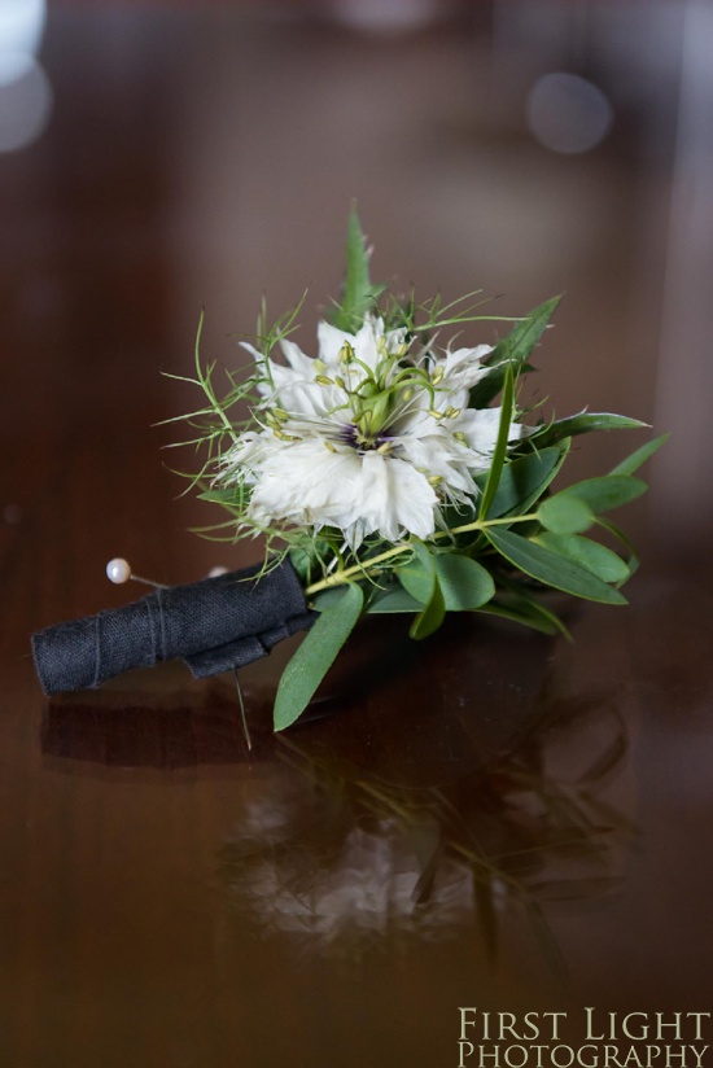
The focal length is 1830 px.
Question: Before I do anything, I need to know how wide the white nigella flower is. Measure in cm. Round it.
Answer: 4

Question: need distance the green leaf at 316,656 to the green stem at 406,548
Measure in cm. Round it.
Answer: 2

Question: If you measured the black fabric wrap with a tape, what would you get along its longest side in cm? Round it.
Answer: 4

